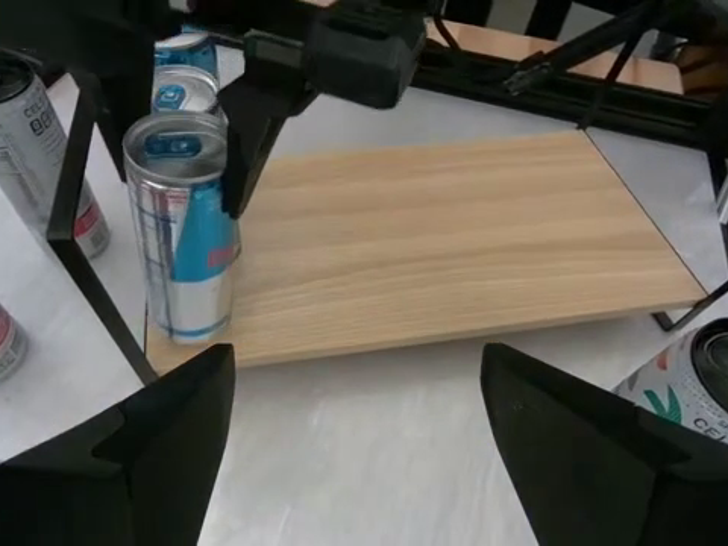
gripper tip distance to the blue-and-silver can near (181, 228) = 5.6 in
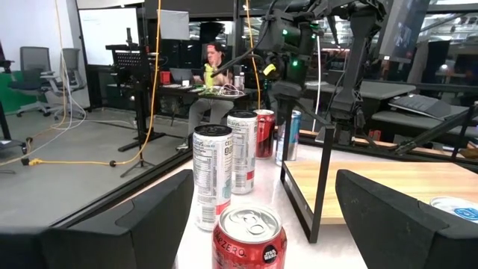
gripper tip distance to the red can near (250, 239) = 4.8 in
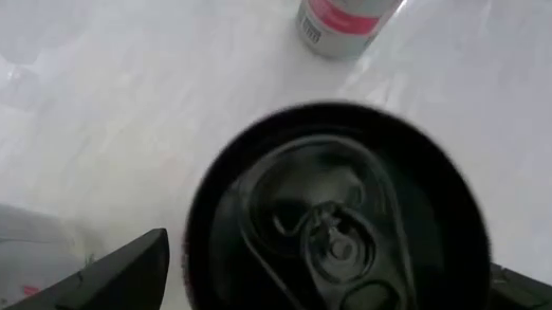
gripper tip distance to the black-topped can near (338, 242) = 1.8 in
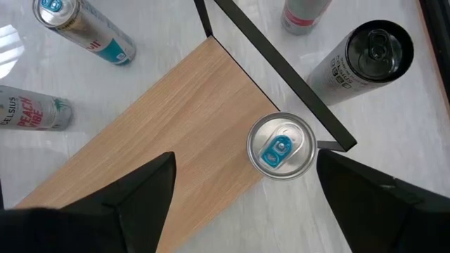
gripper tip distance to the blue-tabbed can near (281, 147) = 2.5 in
